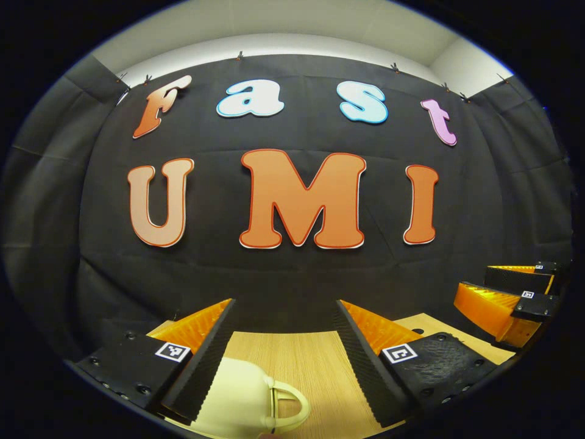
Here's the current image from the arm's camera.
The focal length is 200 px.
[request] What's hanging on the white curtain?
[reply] The curtain is black; colourful letters hang on it.
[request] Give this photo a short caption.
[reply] Gripper over a pale cup, colourful letters behind
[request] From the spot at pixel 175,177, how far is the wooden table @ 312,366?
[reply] 76.9cm
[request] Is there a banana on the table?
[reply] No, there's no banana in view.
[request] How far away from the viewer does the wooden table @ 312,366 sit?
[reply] 39.2cm
